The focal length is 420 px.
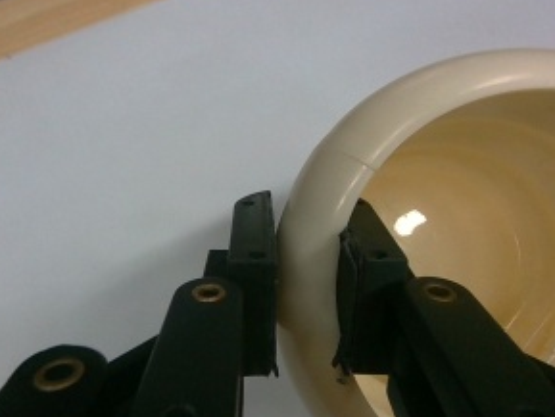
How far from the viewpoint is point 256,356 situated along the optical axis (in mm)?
80

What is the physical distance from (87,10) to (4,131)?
5.46 inches

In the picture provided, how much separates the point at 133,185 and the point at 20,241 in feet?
0.217

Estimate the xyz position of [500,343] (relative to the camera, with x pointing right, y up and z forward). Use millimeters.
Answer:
(32, -20, 62)

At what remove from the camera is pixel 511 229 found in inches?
6.79

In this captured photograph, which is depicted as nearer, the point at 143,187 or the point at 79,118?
the point at 143,187

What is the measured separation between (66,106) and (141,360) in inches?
9.38

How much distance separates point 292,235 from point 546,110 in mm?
78

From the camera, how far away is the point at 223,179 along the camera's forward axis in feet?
0.775

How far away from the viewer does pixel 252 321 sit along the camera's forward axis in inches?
3.13

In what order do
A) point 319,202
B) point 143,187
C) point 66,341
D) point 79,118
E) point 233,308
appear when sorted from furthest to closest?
1. point 79,118
2. point 143,187
3. point 66,341
4. point 319,202
5. point 233,308

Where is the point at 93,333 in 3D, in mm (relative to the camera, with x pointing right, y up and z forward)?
(-89, -60, 196)

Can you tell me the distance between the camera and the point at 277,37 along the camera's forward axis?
28.8 cm

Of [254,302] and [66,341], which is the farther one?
[66,341]

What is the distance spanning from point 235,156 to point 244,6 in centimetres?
13.0

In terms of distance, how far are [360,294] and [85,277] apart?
0.174 meters

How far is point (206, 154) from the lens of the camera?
24.4 centimetres

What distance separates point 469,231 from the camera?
176mm

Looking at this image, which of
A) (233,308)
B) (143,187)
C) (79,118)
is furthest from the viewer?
(79,118)

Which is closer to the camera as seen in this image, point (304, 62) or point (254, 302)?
point (254, 302)

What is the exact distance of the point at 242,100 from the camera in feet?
0.861

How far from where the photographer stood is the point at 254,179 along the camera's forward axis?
0.237 metres

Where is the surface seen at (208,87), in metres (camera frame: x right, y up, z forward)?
(-0.045, 0.078, 0.267)
